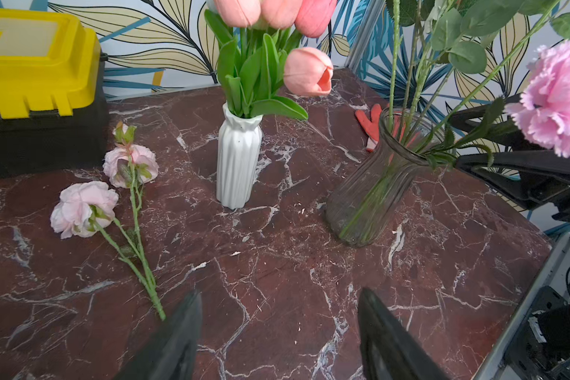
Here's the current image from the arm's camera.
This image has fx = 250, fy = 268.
Operator: Which side of the frame, left or right, is free of the pink carnation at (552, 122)?
Robot: left
Operator: With x growing to the right, is centre_x minus the pink carnation's x less than zero?
Robot: yes
Operator: Answer true or false: in the wrist camera view, the gripper is to the left of the white ribbed vase.
Robot: false
Operator: If the gripper's lateral error is its position minus the white ribbed vase's, with leftward positive in the camera view, is that error negative or positive?
Robot: negative
Operator: Advising a photographer using on-camera flash on two matching objects: which risks being underexposed, the white ribbed vase or the pink carnation?
Robot: the white ribbed vase
